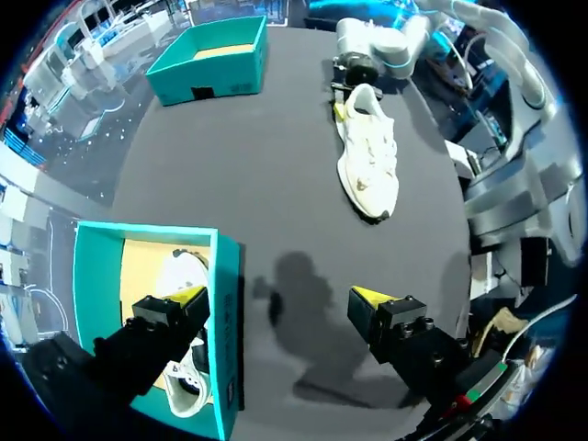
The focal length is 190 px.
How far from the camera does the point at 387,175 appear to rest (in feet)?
1.040

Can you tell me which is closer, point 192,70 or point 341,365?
point 341,365

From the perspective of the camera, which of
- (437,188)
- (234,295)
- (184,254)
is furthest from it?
(437,188)

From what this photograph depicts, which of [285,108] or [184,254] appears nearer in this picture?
[184,254]

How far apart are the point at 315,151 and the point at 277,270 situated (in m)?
0.261

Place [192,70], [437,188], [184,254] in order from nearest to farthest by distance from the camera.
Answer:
[184,254], [192,70], [437,188]

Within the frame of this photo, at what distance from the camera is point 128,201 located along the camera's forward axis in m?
0.355

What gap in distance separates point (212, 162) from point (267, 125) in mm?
153

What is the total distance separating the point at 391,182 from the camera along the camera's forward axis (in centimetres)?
31.8

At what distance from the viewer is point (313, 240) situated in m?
0.354

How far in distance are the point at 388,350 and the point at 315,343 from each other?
30.0 centimetres

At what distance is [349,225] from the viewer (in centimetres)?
36.5

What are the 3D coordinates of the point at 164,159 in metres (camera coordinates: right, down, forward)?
(-0.291, -0.142, 0.385)

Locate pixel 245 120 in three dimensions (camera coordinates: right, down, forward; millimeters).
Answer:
(-98, -236, 420)

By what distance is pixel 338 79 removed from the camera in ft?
1.548

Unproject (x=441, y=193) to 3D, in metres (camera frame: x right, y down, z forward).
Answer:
(0.419, -0.069, 0.399)

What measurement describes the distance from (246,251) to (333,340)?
0.774ft

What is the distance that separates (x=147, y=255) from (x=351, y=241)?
41.4 centimetres

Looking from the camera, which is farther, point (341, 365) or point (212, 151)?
point (212, 151)

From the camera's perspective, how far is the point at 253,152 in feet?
1.299

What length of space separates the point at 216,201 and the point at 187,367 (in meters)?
0.304

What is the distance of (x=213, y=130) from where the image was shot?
1.341 ft

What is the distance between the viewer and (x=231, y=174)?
15.00 inches
